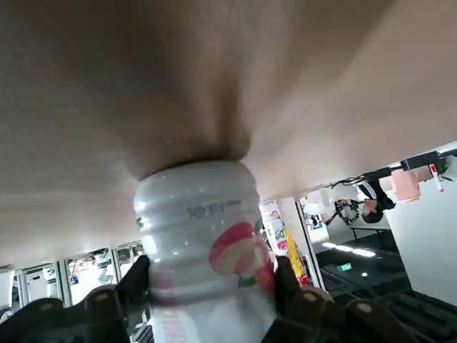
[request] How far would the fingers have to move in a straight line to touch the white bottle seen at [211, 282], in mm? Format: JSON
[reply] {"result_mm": 41}
